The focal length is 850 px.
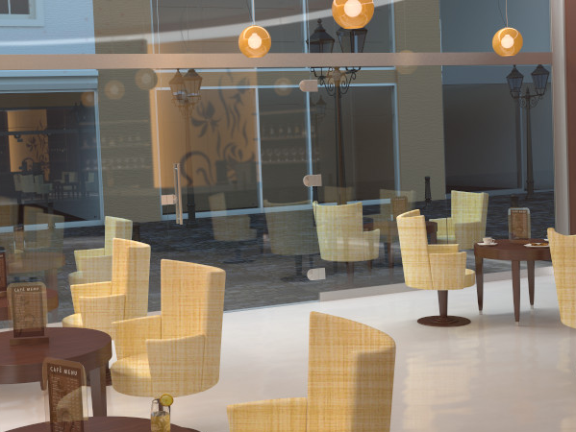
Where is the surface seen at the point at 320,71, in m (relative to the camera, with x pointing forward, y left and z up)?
(9.03, -0.34, 1.53)

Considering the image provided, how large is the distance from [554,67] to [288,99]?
348 cm

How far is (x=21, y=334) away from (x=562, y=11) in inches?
314

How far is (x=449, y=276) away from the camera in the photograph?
7623 mm

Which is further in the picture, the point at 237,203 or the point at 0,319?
the point at 237,203

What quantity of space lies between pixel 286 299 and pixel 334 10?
12.5ft

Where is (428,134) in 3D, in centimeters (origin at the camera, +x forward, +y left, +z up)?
(963, -156, 91)

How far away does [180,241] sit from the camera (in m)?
8.48

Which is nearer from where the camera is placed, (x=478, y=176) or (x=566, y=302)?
(x=566, y=302)

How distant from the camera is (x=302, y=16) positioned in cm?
890

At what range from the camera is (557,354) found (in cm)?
669

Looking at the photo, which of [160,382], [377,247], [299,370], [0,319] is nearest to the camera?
[160,382]

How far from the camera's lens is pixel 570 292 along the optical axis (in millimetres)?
5965

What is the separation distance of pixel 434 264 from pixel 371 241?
183 cm

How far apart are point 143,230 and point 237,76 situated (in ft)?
6.05

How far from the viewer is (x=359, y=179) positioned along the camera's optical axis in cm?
930

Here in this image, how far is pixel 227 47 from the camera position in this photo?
28.1 feet

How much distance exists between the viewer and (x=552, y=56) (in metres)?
10.3

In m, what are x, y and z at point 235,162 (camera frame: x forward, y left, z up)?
(8.68, 0.54, 0.55)

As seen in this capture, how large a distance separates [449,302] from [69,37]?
182 inches

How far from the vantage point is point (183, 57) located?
8367 millimetres

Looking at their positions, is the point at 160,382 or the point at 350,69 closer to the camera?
the point at 160,382

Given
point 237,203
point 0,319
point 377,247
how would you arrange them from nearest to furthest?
point 0,319 → point 237,203 → point 377,247
